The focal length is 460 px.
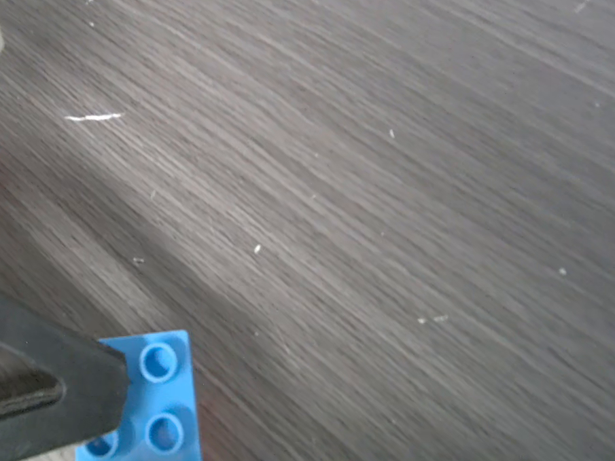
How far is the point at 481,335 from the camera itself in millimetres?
164

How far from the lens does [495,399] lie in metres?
0.158

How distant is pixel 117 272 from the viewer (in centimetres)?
15.1

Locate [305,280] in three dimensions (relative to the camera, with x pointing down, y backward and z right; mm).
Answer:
(16, -161, -2)

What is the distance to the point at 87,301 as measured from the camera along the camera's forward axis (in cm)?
14.6

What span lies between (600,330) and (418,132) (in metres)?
0.077

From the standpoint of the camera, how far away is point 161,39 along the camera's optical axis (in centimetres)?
18.5

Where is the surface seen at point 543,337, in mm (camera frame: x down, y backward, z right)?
(31, -167, 66)

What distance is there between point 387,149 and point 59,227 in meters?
0.121

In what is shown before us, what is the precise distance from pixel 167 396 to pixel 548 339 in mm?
118

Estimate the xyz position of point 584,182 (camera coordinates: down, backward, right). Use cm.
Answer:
(-1.3, -18.7, 8.3)

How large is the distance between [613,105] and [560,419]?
101mm

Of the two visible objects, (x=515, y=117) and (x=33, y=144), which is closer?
(x=33, y=144)

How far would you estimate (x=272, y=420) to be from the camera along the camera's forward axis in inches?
5.68

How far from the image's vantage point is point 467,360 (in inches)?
6.33

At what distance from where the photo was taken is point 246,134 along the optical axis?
176 millimetres

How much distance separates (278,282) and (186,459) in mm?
69

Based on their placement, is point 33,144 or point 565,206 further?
point 565,206

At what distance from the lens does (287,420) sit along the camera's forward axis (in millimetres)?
145

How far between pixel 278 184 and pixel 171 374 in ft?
0.270
